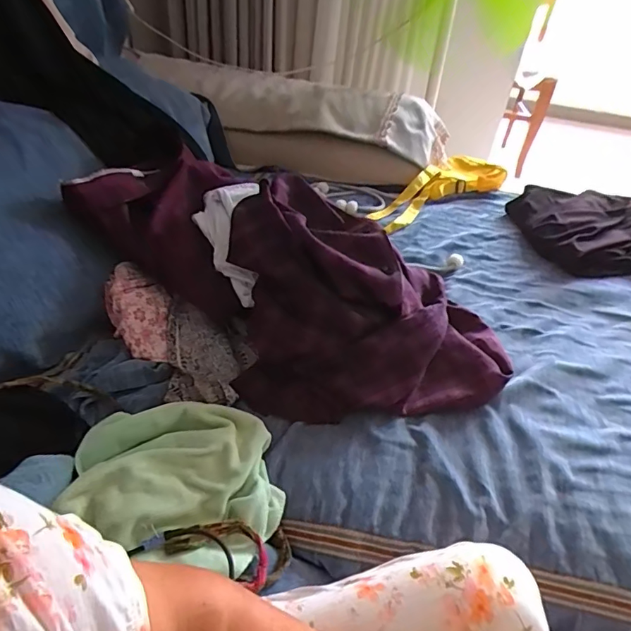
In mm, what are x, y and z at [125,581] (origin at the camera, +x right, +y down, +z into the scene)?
(-111, 155, 282)

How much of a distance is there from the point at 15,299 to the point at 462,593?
0.565 m

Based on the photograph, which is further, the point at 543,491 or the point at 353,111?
the point at 353,111

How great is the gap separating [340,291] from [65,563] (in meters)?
0.399

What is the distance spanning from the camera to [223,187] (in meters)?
0.732

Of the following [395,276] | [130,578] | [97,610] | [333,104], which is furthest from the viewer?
[333,104]

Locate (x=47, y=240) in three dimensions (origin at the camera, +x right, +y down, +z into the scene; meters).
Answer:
(-0.343, -0.095, 0.624)

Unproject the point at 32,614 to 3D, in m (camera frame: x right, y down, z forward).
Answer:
(-0.123, 0.130, 0.210)

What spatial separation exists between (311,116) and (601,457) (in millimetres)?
864

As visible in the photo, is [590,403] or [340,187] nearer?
[590,403]

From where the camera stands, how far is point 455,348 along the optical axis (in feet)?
2.167

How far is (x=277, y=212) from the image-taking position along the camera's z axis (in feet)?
2.082

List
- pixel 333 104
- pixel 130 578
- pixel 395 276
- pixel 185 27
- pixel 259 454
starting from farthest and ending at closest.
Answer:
pixel 185 27 → pixel 333 104 → pixel 395 276 → pixel 259 454 → pixel 130 578

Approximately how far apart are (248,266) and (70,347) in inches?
10.13

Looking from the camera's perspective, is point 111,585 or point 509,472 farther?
point 509,472

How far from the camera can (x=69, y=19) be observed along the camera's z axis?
0.906 m

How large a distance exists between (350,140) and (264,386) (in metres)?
0.638

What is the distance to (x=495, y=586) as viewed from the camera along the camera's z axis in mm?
380

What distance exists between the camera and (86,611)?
0.244 metres

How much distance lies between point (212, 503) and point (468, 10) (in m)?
1.325

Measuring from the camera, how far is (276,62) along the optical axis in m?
1.676

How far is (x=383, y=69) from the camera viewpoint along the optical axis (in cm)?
153.6

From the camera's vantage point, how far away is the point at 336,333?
0.604m
